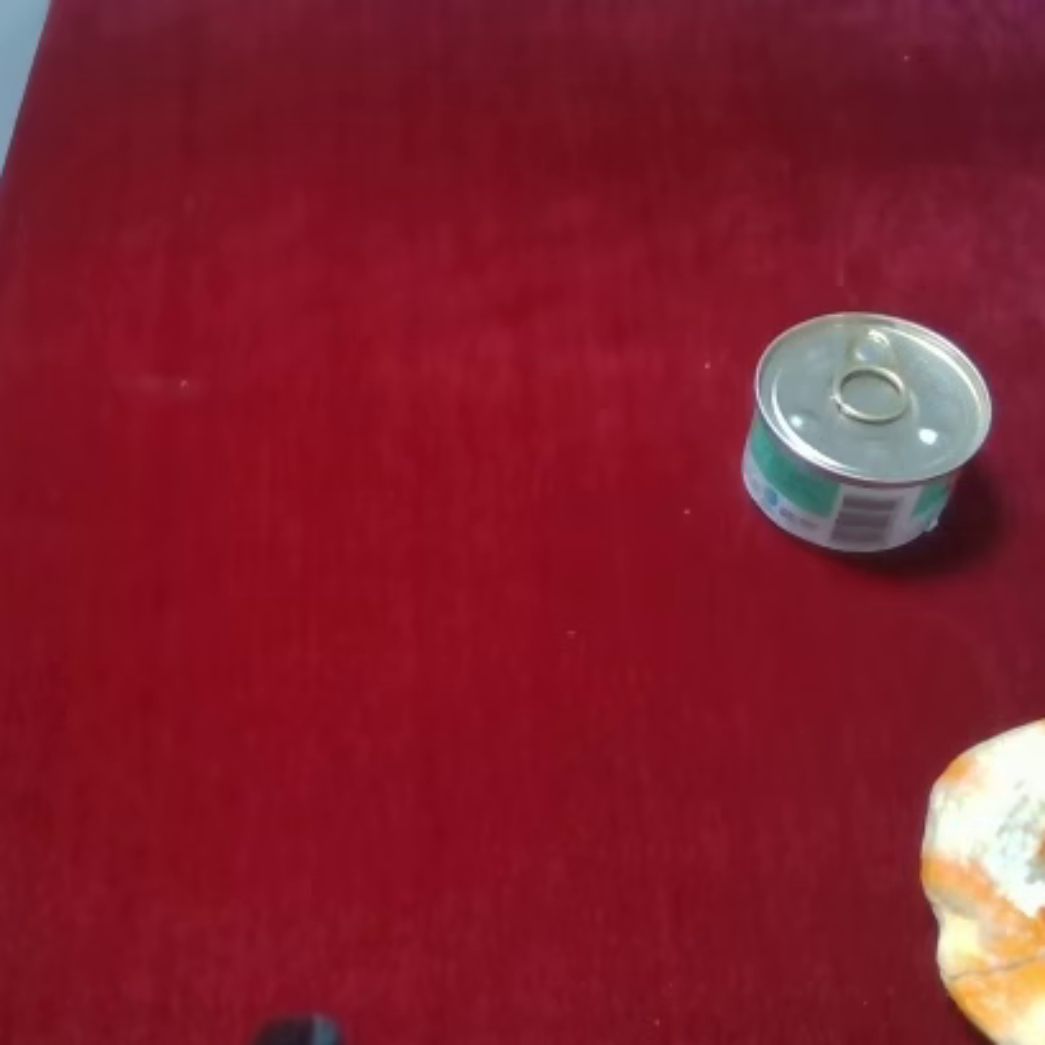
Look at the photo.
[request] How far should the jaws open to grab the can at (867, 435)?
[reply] 2.3 in
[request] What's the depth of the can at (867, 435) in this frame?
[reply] 17.0 in
